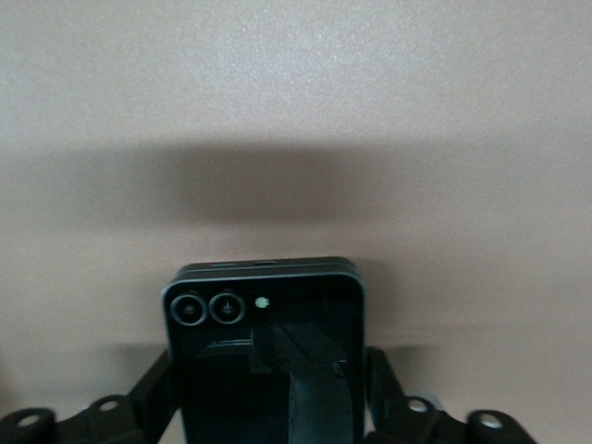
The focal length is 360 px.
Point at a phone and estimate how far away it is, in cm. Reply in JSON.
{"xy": [265, 333], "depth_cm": 12.9}
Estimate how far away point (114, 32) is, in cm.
11.2
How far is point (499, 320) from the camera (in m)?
0.145
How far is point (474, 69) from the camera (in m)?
0.118
